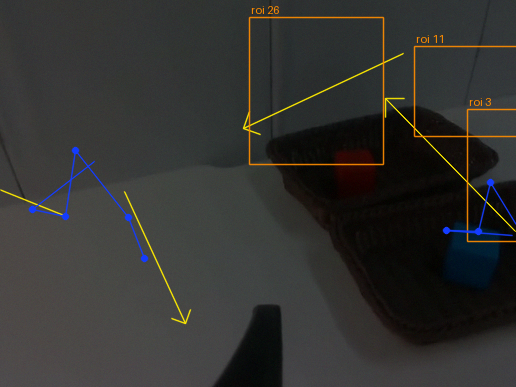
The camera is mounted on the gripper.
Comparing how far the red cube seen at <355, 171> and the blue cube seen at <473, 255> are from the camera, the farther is the red cube.
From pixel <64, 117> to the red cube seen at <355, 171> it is 409 mm.
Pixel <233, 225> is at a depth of 691 mm.
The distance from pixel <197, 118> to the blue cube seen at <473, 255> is 441 mm.
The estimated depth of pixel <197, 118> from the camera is 767 mm.
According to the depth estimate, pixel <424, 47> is 842 mm from the camera.
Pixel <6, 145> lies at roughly 688 mm from the camera.
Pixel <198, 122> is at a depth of 773 mm.
